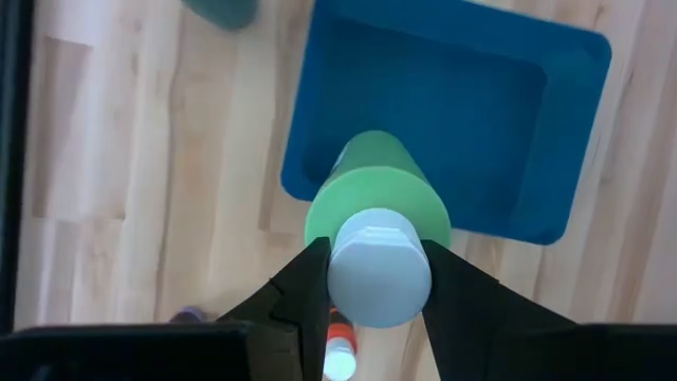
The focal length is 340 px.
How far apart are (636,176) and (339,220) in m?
0.412

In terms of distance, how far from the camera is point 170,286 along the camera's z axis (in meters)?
0.349

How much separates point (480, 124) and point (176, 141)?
1.006ft

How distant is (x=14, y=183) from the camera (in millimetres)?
321

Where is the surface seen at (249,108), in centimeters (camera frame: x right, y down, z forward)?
(-9.1, -8.3, 33.5)

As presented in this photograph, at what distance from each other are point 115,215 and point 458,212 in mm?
349

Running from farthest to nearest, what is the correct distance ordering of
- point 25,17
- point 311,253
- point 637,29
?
point 637,29 > point 25,17 > point 311,253

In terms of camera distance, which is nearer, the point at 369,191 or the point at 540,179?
the point at 369,191

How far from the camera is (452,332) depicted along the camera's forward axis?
0.077m

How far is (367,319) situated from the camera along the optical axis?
89 mm

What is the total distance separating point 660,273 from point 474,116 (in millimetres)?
281

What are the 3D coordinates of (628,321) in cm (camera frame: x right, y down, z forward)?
(32.8, 14.6, 38.7)

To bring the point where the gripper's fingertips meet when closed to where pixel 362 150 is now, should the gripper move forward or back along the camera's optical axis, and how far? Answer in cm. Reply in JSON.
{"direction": "forward", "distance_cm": 4.4}

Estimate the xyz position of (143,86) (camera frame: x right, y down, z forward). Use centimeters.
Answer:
(-19.0, -10.3, 32.6)

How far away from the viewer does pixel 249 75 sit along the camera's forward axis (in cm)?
33.1

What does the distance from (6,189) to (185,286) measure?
0.607 ft

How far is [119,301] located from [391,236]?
1.209 ft

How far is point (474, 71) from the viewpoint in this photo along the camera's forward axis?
1.132 ft

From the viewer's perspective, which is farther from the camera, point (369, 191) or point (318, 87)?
point (318, 87)

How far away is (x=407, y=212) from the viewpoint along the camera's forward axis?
11.0 centimetres

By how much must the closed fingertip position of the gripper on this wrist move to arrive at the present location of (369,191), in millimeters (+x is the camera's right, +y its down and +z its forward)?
(-1, -20, 0)

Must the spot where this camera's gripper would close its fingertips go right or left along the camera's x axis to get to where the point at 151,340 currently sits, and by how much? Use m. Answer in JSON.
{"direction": "left", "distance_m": 0.030}

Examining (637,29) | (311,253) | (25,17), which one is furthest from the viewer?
(637,29)

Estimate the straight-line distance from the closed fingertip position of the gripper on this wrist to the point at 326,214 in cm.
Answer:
2.0

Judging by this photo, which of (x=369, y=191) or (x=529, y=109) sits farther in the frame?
(x=529, y=109)

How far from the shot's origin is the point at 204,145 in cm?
33.6

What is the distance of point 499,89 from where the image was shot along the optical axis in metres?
0.349
